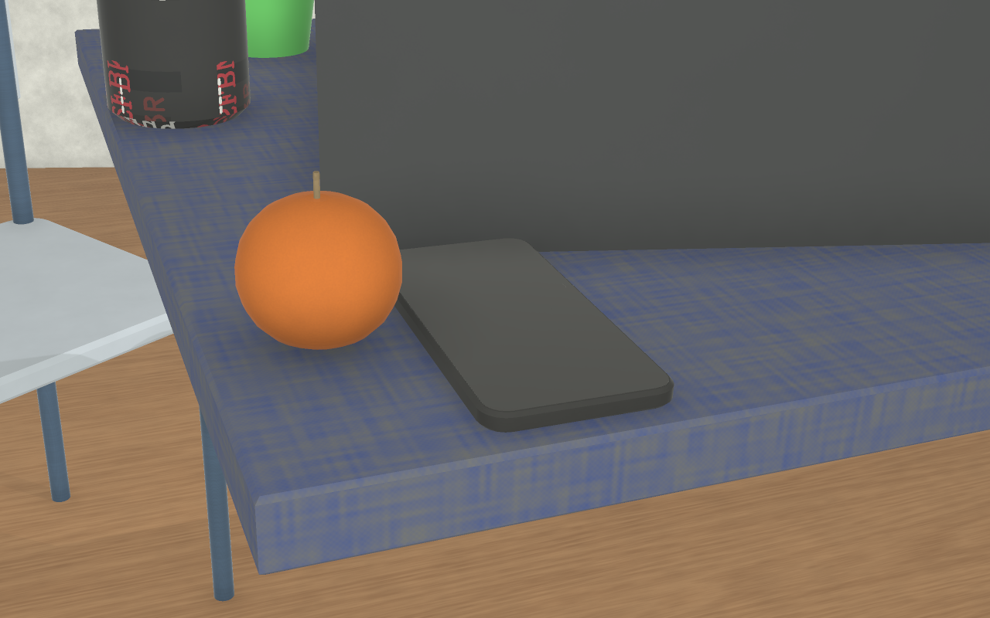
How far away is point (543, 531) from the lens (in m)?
1.897

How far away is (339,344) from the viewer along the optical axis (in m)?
0.471

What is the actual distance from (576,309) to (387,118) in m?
0.124

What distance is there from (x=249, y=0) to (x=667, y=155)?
43.8 cm

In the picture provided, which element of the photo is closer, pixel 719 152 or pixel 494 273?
pixel 494 273

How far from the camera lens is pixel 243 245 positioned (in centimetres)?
46.5

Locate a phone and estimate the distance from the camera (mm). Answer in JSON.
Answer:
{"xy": [522, 337], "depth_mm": 480}

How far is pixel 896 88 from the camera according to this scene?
1.876 ft

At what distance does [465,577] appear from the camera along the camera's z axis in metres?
1.788

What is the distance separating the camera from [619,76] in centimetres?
55.3

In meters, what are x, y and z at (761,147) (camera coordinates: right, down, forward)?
(0.123, -0.075, 0.576)

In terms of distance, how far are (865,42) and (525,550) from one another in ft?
4.536

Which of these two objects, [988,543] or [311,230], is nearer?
[311,230]

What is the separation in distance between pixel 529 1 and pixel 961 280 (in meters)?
0.233

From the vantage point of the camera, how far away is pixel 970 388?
48.6cm

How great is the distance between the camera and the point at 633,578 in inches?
70.78

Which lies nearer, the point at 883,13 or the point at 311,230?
the point at 311,230

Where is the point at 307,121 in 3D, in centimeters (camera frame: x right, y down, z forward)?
(-11.6, -11.6, 76.9)
